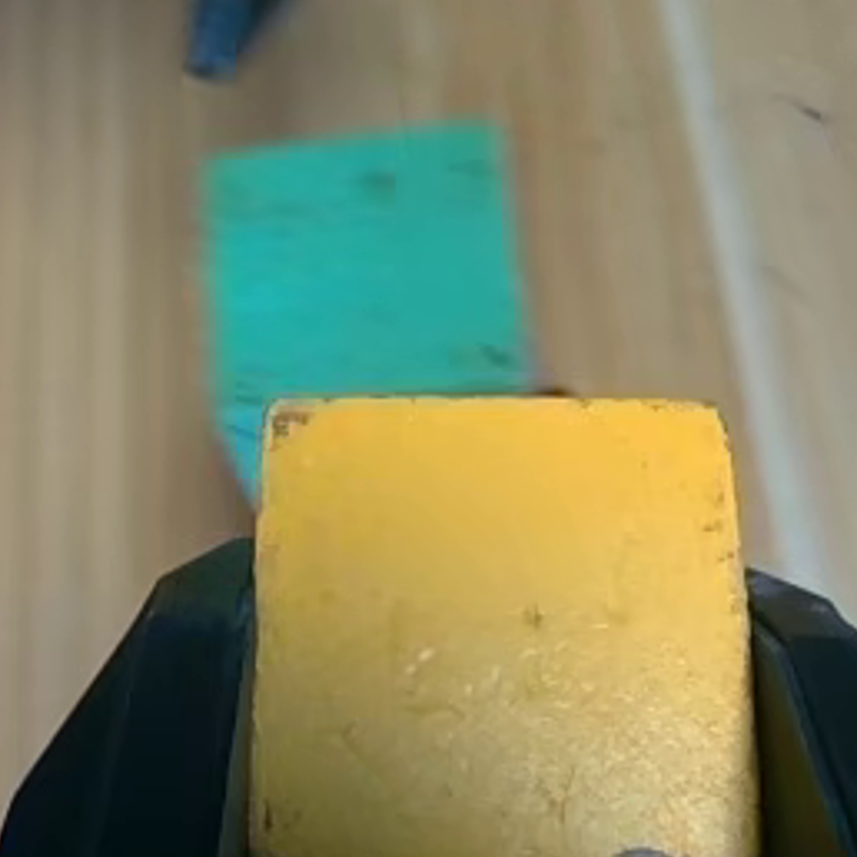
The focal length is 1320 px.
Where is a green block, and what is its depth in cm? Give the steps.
Pixel: (363, 264)
Edges: (213, 328), (519, 287)
Apparent size = sqrt((519 - 213)**2 + (328 - 287)**2) = 309 px
Physical size ~ 3.9 cm
Depth = focal length * physical size / apparent size = 1320 * 3.9 / 309 = 16.7 cm
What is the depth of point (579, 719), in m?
0.10
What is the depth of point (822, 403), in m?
0.24
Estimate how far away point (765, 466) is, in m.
0.23
